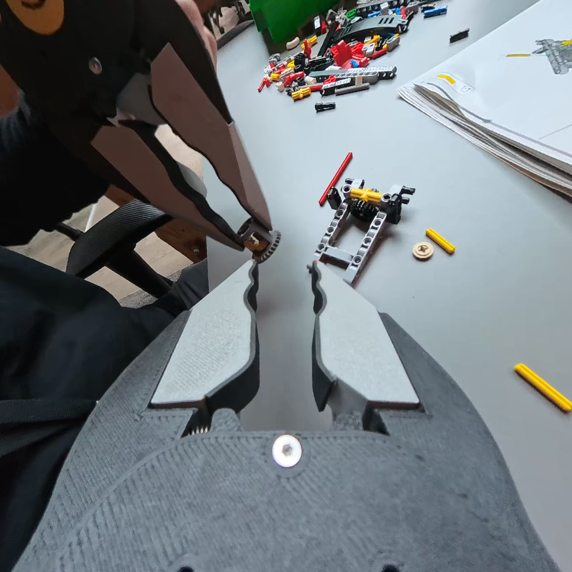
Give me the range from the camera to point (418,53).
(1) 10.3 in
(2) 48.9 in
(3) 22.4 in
(1)
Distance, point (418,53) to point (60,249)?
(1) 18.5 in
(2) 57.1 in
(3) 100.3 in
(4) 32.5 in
(3)
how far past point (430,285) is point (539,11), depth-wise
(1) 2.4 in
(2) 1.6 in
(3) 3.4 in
(1)
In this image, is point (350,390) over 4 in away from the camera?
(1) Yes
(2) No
(2)
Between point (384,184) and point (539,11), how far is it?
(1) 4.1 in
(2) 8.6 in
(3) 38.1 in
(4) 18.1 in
(2)
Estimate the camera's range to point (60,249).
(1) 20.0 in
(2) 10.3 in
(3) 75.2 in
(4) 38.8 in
(3)
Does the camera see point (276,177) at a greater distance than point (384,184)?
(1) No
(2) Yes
(2)
